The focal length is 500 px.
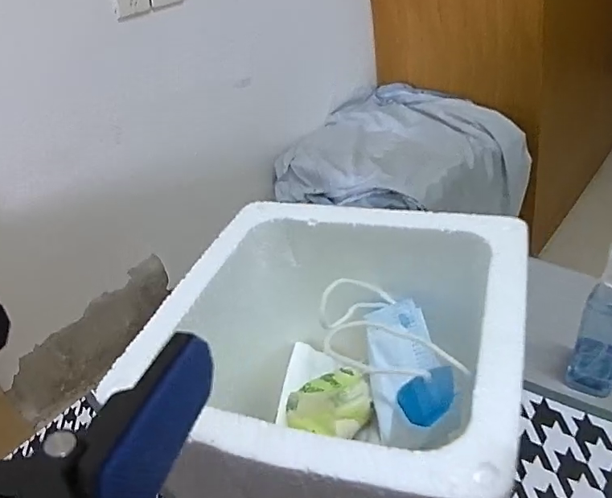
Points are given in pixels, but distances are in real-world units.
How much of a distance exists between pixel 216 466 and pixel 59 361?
1.109m

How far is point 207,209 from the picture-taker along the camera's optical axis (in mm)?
1314

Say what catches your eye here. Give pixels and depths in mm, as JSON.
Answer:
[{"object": "green-and-yellow tissue pack", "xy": [330, 397], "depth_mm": 292}, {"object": "blue spray bottle", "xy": [603, 333], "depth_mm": 294}, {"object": "pale blue face mask", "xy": [406, 349], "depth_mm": 296}]

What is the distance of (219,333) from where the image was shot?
0.274 metres

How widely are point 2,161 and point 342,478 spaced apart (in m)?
1.013

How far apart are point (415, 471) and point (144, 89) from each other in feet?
3.591

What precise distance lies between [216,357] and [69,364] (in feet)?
3.414

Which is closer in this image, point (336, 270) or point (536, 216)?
point (336, 270)

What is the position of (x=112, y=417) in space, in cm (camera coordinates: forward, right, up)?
(8.6, -3.8, -3.2)

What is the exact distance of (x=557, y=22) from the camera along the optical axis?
1155 mm

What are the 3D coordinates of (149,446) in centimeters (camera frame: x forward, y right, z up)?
(8.8, -3.2, -3.8)

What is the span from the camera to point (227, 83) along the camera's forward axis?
1216 millimetres

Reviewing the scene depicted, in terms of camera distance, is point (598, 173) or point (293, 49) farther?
point (598, 173)

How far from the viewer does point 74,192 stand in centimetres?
103.4

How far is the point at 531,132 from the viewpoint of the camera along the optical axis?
1289 millimetres

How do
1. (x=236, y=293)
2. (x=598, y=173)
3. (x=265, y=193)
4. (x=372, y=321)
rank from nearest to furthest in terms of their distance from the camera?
(x=236, y=293), (x=372, y=321), (x=265, y=193), (x=598, y=173)

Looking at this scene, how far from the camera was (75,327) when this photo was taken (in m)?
1.124

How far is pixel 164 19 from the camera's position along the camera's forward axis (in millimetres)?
1031
